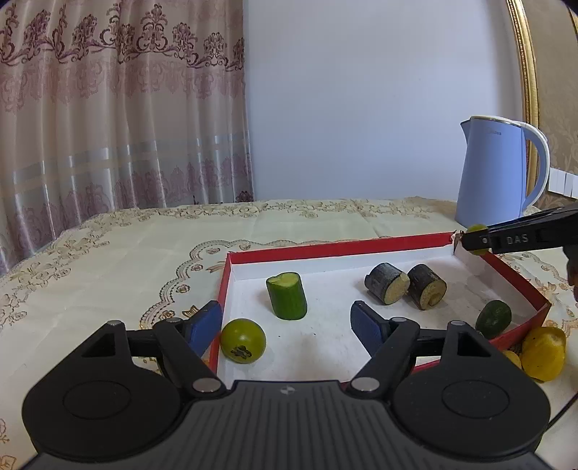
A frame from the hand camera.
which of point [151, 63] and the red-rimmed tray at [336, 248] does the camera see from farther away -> point [151, 63]
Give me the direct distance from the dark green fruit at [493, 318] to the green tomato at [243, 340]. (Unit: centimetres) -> 21.4 centimeters
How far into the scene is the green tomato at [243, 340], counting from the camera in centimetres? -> 18.1 centimeters
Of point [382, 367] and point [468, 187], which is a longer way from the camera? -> point [468, 187]
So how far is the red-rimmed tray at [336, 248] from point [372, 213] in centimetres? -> 24.9 centimeters
